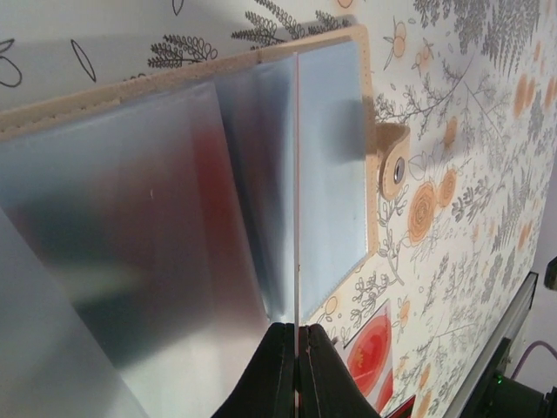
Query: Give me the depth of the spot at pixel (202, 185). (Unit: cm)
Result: 10.3 cm
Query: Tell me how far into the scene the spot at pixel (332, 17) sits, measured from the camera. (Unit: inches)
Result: 5.3 in
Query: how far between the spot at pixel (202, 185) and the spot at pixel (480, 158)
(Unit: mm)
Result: 271 mm
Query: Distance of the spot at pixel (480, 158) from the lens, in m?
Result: 0.298 m
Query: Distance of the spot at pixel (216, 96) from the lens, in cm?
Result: 10.4 cm
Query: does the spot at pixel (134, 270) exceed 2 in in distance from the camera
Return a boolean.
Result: true
